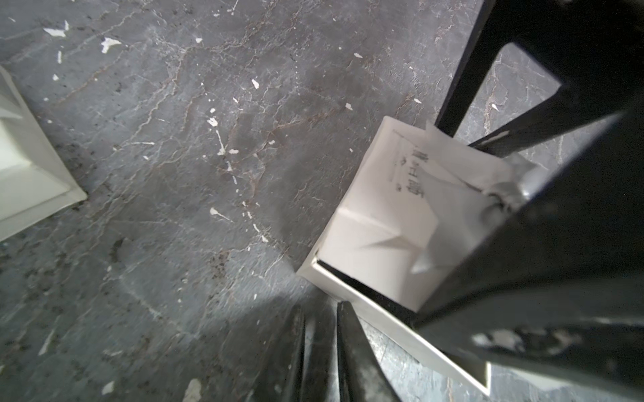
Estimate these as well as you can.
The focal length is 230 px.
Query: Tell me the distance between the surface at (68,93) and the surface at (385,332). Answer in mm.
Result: Roughly 188 millimetres.
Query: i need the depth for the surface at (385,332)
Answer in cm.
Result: Roughly 10.2 centimetres.
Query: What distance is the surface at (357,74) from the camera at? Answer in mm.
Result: Roughly 169 millimetres.
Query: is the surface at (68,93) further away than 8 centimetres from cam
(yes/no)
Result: Yes.
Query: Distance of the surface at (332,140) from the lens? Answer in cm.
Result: Roughly 14.1 centimetres.
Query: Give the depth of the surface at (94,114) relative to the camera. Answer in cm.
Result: Roughly 11.1 centimetres.
